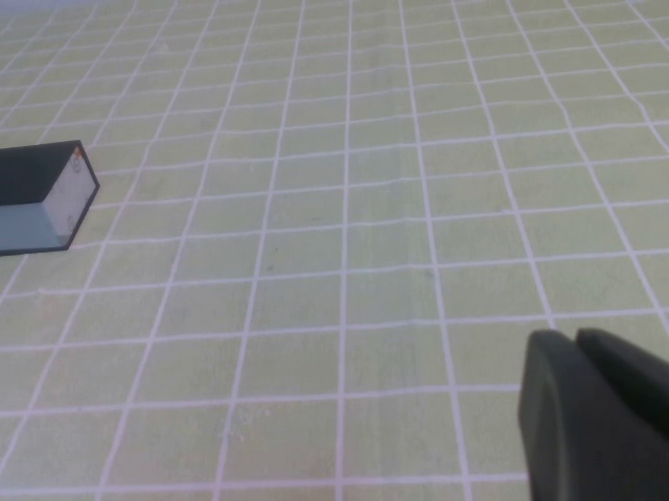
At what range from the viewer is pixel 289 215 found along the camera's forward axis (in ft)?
1.278

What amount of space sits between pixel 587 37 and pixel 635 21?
49 millimetres

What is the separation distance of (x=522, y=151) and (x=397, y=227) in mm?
104

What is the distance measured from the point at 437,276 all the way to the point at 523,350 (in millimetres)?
62

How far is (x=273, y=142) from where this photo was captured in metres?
0.460

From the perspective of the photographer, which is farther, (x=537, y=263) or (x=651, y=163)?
(x=651, y=163)

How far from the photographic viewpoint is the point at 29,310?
0.357 metres

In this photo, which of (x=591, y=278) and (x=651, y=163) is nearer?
(x=591, y=278)

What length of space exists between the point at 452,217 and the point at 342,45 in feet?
0.914

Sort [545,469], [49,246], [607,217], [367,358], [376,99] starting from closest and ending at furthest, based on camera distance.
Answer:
[545,469]
[367,358]
[607,217]
[49,246]
[376,99]

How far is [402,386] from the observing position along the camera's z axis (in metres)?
0.282

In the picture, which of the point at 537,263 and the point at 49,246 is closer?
the point at 537,263

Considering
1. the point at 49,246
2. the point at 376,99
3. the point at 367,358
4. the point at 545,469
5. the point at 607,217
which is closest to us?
the point at 545,469

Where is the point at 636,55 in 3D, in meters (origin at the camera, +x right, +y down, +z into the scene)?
(0.228, -0.157, 0.481)

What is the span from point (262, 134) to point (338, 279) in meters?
0.177

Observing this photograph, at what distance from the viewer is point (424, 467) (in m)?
0.252

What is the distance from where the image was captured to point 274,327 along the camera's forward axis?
32.0 centimetres

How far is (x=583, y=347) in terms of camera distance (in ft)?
0.345

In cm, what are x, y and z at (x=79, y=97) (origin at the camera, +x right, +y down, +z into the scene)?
(-22.5, -14.9, 57.1)

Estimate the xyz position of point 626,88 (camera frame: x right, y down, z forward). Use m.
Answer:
(0.206, -0.123, 0.447)

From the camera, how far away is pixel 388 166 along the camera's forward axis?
407 mm

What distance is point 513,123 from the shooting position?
43.2cm

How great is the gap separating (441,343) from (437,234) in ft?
0.263
